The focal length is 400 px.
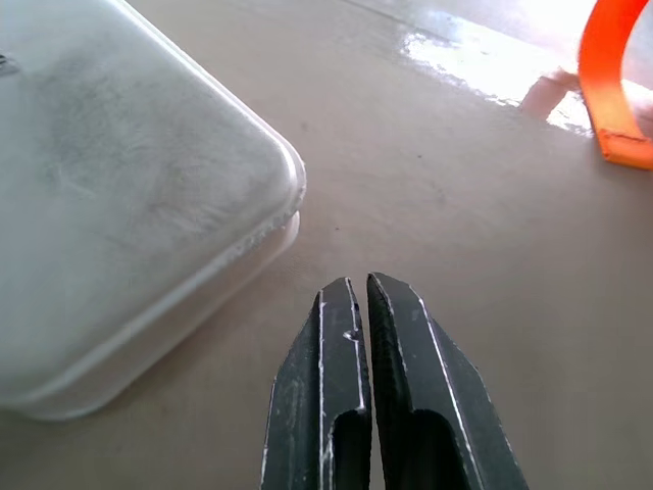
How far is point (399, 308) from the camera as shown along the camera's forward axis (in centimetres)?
7.6

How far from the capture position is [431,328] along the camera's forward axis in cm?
7.2

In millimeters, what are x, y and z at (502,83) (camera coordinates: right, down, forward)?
(82, -73, 181)

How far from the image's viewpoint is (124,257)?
0.090 meters

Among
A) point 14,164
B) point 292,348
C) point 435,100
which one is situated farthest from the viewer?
point 435,100

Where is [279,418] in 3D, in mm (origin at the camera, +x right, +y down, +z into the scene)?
(-6, 26, 61)

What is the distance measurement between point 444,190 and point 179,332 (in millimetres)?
99

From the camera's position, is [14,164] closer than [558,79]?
Yes

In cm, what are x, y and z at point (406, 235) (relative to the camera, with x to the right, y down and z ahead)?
(2.8, -0.3, 13.1)

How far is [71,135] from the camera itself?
0.342 ft

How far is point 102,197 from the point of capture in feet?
0.318

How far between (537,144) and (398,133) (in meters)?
0.059

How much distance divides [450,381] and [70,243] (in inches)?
3.34

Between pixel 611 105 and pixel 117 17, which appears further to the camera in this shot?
pixel 611 105

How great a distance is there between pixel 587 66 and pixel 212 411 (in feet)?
0.694

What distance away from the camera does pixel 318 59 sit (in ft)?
0.568

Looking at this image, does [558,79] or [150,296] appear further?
[558,79]

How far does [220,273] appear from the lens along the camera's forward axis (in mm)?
99

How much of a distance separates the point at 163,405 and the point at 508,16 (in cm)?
23.8

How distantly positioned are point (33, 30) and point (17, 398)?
104 millimetres

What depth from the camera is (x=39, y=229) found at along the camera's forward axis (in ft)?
0.301

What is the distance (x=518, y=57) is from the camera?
193 mm

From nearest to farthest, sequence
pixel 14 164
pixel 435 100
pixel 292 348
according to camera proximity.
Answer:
pixel 292 348 < pixel 14 164 < pixel 435 100
